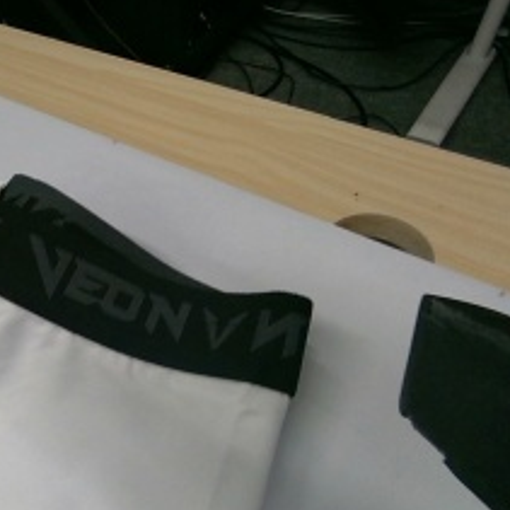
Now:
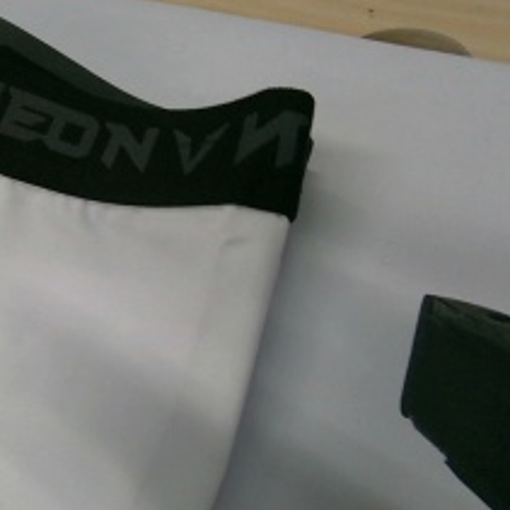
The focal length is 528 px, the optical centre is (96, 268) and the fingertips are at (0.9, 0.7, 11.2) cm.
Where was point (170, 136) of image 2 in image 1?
[200, 313]
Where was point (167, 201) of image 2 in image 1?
[197, 369]
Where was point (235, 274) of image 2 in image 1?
[247, 440]
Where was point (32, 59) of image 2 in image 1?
[95, 235]
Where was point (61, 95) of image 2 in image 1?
[116, 267]
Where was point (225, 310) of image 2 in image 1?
[239, 467]
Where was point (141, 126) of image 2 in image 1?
[177, 300]
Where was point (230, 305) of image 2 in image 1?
[241, 467]
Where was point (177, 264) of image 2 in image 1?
[202, 422]
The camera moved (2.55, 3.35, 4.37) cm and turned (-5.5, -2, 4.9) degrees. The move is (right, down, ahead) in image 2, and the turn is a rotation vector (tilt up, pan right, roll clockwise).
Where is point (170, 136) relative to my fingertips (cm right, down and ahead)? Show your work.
Match in image 1: (200, 313)
Lens distortion: small
With the camera's turn undone = (200, 313) rotated by (5.5, 2, -4.9) degrees = (220, 253)
Parallax in y = 253 − 136 = 117 px
Pixels from centre = 253 − 268 = -15 px
Depth = (focal length × move down − pixels from centre × move ahead) / parallax = (528 × 3.35 − (-15) × 4.37) / 117 = (1768.8 − (-65.55)) / 117 = 1834.35 / 117 = 15.7 cm
Right of the camera = (x − centre x) × depth / focal length = (170 − 96) × 15.7 / 528 = 2.2 cm
Down from the camera = (y − centre y) × depth / focal length = (136 − 268) × 15.7 / 528 = -3.9 cm
Offset = (right, down, depth) − fingertips = (2.2, -3.9, 15.7) − (0.9, 0.7, 11.2) = (1.3, -4.6, 4.5) cm
Between the fingers? no
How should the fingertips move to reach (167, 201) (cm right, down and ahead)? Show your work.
Match in image 1: (197, 369)
Lens distortion: small
With the camera's turn undone = (197, 369) rotated by (5.5, 2, -4.9) degrees = (221, 308)
Parallax in y = 308 − 201 = 107 px
Pixels from centre = 308 − 268 = 40 px
Depth = (focal length × move down − pixels from centre × move ahead) / parallax = (528 × 3.35 − 40 × 4.37) / 107 = (1768.8 − 174.8) / 107 = 1594 / 107 = 14.9 cm
Right of the camera = (x − centre x) × depth / focal length = (167 − 96) × 14.9 / 528 = 2.0 cm
Down from the camera = (y − centre y) × depth / focal length = (201 − 268) × 14.9 / 528 = -1.9 cm
Offset = (right, down, depth) − fingertips = (2.0, -1.9, 14.9) − (0.9, 0.7, 11.2) = (1.1, -2.6, 3.7) cm
Between the fingers? no
